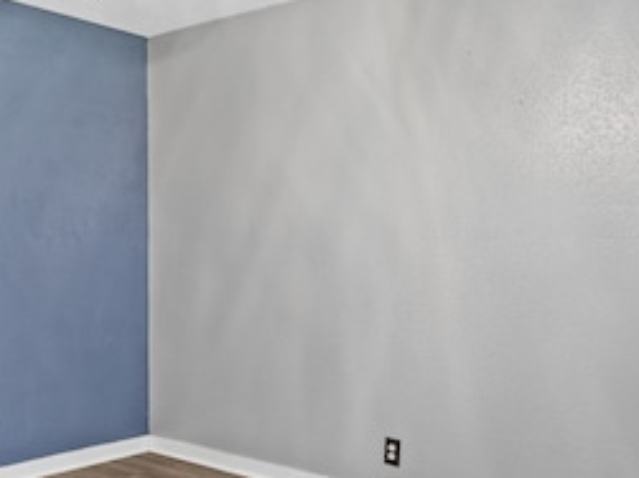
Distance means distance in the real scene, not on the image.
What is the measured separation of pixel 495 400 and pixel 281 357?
1.18 metres

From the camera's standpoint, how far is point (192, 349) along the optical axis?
4.54 meters

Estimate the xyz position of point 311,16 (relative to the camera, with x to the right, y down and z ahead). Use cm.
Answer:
(-4, -105, 401)

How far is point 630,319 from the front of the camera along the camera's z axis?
3038 mm

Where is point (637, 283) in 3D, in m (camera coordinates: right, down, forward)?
(1.13, 0.16, 3.02)

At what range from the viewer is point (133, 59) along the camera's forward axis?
15.4 feet

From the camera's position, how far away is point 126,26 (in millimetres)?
4533

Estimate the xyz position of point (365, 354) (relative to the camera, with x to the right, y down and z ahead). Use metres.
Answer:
(0.21, 0.52, 3.81)

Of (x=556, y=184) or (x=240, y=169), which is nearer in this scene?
(x=556, y=184)

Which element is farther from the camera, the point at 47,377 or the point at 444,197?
the point at 47,377

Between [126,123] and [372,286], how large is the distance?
1778mm

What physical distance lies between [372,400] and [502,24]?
1.70m

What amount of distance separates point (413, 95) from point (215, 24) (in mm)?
1348

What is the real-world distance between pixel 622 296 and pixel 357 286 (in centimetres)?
121

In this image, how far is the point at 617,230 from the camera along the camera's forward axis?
3.07m

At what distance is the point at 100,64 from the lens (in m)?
4.51

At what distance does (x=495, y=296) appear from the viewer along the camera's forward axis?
3.37 meters

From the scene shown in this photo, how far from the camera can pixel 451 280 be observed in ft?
11.5

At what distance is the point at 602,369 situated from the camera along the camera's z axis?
3094mm

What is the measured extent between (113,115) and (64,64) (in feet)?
1.25

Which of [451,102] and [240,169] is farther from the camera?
[240,169]
